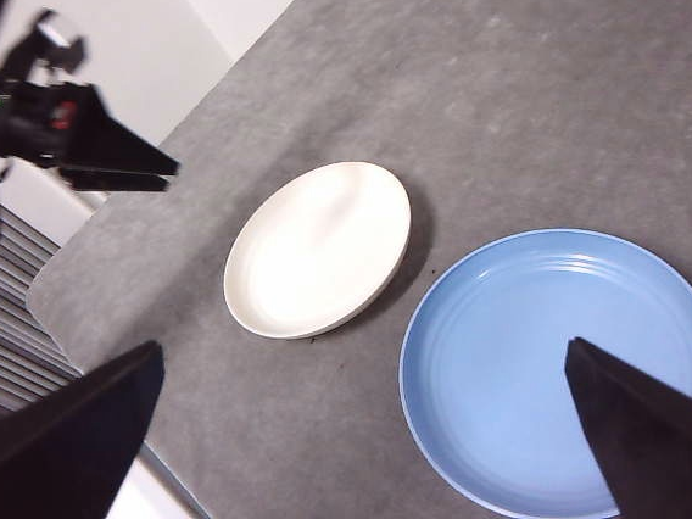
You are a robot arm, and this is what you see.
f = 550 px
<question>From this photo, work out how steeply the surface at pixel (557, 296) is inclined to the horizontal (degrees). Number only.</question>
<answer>6</answer>
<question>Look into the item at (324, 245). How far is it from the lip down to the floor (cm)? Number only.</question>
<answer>1.8</answer>
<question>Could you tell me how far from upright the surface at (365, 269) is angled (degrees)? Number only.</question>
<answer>86</answer>
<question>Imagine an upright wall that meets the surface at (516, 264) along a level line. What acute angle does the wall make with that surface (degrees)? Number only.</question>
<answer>58</answer>
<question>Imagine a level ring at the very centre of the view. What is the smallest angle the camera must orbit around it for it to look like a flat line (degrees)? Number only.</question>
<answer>45</answer>
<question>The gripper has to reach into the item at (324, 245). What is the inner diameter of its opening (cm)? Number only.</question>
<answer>18.8</answer>
